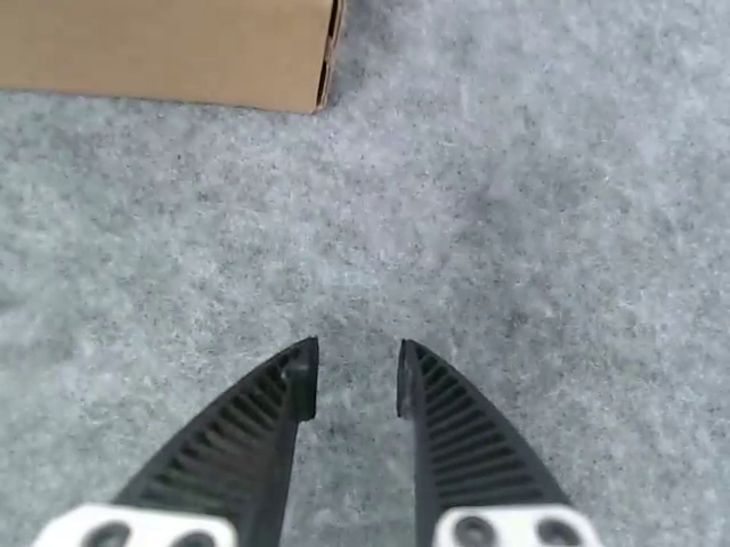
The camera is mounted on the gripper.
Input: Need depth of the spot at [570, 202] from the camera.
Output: approx. 6.8 inches
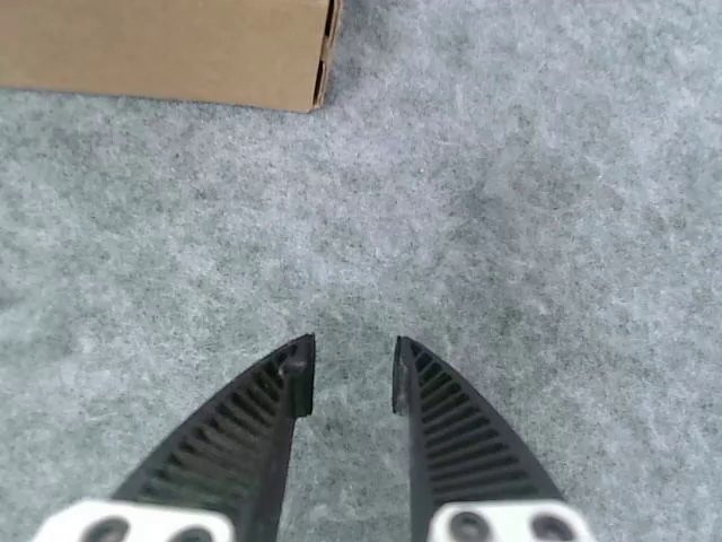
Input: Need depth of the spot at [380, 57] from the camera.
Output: approx. 6.8 inches
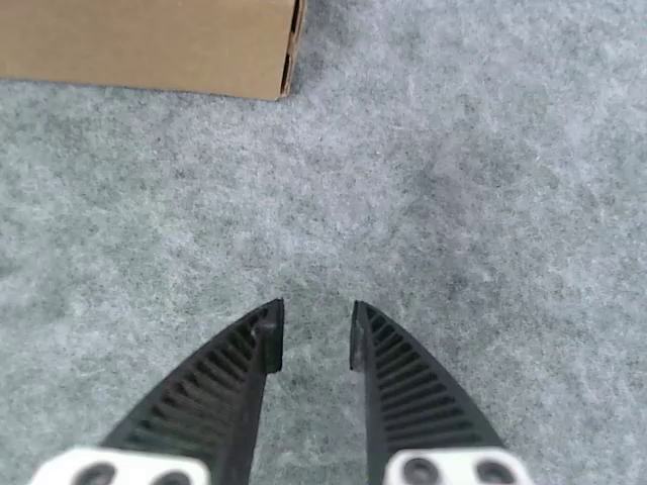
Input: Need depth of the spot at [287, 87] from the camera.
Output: approx. 6.3 inches
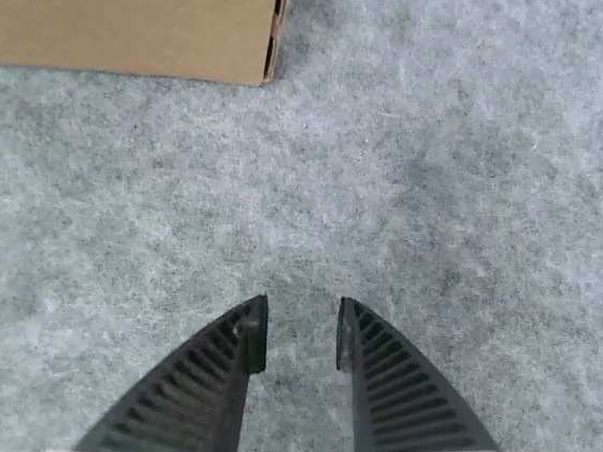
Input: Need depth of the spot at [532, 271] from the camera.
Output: approx. 6.4 inches
